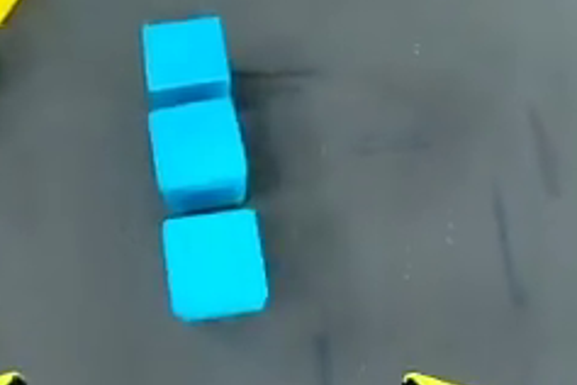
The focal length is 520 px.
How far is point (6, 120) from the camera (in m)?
0.211
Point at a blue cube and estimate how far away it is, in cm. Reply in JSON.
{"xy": [213, 257], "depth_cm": 15.9}
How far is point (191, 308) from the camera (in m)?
0.156
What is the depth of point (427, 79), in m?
0.216
